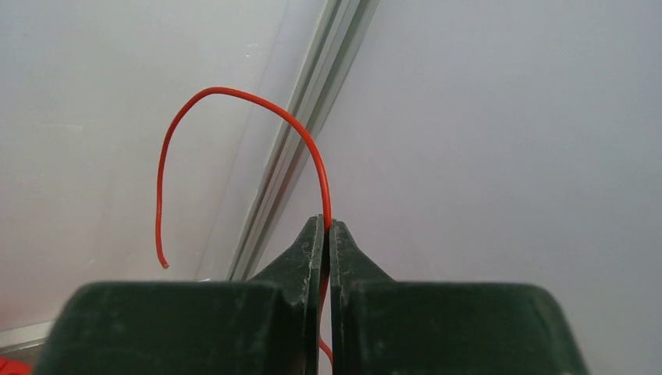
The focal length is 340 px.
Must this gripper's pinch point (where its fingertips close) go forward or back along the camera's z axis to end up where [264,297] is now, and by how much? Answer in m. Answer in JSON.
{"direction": "back", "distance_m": 0.114}

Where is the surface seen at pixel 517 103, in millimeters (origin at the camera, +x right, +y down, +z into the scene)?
(110, -51, 200)

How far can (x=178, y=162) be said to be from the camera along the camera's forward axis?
354mm

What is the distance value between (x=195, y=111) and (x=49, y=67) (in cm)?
10.8

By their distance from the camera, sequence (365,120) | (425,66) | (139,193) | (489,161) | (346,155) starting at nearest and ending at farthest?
1. (489,161)
2. (425,66)
3. (365,120)
4. (346,155)
5. (139,193)

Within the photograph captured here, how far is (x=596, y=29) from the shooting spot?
168mm

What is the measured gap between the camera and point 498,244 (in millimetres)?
212

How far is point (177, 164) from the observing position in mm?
356

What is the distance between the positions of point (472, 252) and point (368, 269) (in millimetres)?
164

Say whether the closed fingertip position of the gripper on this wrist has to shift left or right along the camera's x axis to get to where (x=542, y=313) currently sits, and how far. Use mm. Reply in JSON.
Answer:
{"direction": "right", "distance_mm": 24}

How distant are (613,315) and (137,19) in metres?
0.34

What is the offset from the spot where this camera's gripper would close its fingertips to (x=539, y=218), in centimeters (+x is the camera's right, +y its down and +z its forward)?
(12.1, 0.0, 4.2)

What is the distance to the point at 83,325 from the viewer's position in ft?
0.10

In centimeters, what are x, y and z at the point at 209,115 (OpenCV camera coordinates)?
(-12.0, -7.1, 32.8)

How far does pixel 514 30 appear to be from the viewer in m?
0.20

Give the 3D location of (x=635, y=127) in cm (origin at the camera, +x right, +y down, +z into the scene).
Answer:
(14.2, -2.9, 15.7)

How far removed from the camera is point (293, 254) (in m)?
0.10

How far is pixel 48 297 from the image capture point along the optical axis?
425 mm

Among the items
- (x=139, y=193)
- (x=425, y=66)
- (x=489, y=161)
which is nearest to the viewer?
(x=489, y=161)

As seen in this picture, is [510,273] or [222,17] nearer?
[510,273]

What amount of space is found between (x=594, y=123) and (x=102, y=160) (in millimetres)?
380

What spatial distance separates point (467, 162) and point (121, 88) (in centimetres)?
27.6

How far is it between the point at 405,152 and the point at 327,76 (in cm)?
11.5

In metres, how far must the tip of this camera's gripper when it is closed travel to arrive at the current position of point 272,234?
0.34

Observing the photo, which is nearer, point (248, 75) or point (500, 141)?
point (500, 141)

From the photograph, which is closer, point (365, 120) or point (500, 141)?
point (500, 141)

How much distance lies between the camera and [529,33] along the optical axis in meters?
0.19
